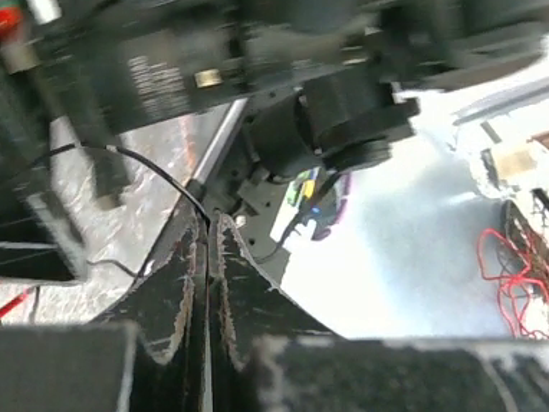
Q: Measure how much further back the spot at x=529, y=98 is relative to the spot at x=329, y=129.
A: The spot at x=529, y=98 is farther by 0.316 meters.
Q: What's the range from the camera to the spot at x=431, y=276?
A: It's about 0.638 meters away.
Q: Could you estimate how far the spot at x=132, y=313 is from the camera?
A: 0.084 meters, roughly.
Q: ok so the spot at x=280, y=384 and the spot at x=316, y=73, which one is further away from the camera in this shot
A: It would be the spot at x=316, y=73.
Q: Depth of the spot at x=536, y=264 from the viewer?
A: Approximately 0.821 meters.
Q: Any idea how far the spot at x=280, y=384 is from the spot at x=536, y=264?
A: About 0.868 meters, straight-line.
